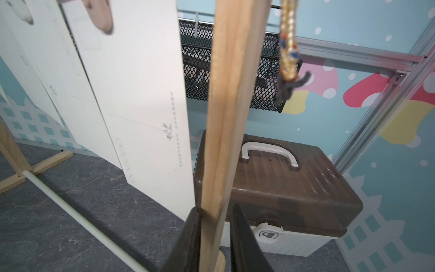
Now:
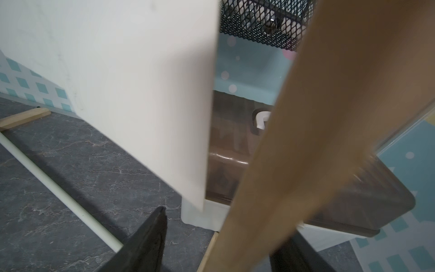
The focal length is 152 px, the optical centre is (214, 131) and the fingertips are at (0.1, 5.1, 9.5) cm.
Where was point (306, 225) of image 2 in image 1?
[285, 232]
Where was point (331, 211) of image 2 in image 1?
[304, 218]
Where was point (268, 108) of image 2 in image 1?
[257, 139]
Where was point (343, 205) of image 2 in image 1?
[312, 213]
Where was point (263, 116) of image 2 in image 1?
[247, 146]
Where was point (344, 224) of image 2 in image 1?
[318, 228]
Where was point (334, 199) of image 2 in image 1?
[303, 209]
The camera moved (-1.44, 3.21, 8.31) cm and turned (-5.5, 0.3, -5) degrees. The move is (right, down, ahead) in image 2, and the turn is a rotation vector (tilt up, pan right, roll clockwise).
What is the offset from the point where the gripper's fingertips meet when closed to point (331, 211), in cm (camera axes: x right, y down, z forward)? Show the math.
Same point in image 1: (304, 218)
Lens distortion: small
Without the rotation = (304, 218) rotated by (5.5, -0.3, 5) degrees = (292, 206)
Shift in x = 292 - 331 = -39 px
Pixels from centre = 292 - 214 = 78 px
Depth = (focal length · move right - pixels from centre · move ahead) / shift = (152 · (-1.44) - 78 · 8.31) / (-39) = (-218.88 - 648.18) / (-39) = -867.06 / (-39) = 22.2 cm
Right of the camera ≈ 17.2 cm
Down from the camera ≈ 10.8 cm
Offset = (right, down, depth) - fingertips = (17.2, 10.8, 22.2) - (0.1, 5.1, 9.5) = (17.1, 5.7, 12.7) cm
Between the fingers? no
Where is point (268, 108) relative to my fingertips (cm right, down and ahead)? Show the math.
Same point in image 1: (257, 139)
Lens distortion: small, but non-square pixels can throw off triangulation
Depth ≈ 31.0 cm
Right of the camera ≈ 11.1 cm
Down from the camera ≈ -4.5 cm
Offset = (right, down, depth) - fingertips = (11.1, -4.5, 31.0) - (0.1, 5.1, 9.5) = (11.0, -9.6, 21.5) cm
Between the fingers? no
